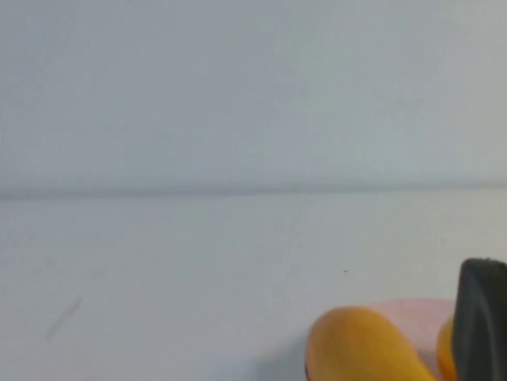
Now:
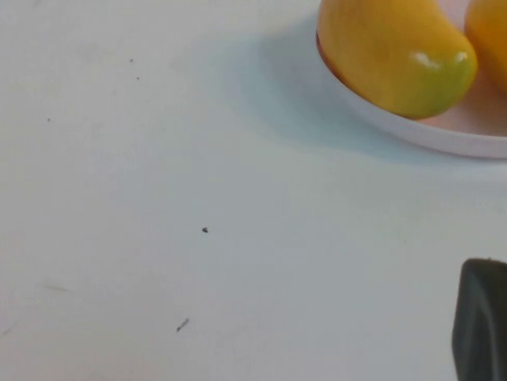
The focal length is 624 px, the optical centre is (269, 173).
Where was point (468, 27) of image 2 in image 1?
[440, 359]
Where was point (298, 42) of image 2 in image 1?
[289, 365]
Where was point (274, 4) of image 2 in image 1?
[267, 325]
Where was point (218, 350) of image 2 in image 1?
out of view
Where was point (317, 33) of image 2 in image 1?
[306, 365]
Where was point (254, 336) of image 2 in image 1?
out of view
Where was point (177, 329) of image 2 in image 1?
out of view
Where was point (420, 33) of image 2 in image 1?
[395, 376]
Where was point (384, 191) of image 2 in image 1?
out of view
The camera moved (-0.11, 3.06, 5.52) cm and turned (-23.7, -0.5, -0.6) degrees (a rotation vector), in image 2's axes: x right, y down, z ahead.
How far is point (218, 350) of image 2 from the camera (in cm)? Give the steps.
Same point in image 1: out of view, so can't triangulate
Estimated depth ≈ 24.1 cm
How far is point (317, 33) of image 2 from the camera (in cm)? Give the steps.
Same point in image 1: (306, 365)
Lens distortion: small
Corrected for the turn = (306, 365) rotated by (23.7, 0.5, 0.6) degrees = (309, 101)
Parallax in y = 101 - 33 = 68 px
Pixels from centre = 101 - 173 = -72 px
Depth = (focal length × move down - pixels from centre × move ahead) / parallax = (624 × 3.06 - (-72) × 5.52) / 68 = (1909.44 - (-397.44)) / 68 = 2306.88 / 68 = 33.9 cm
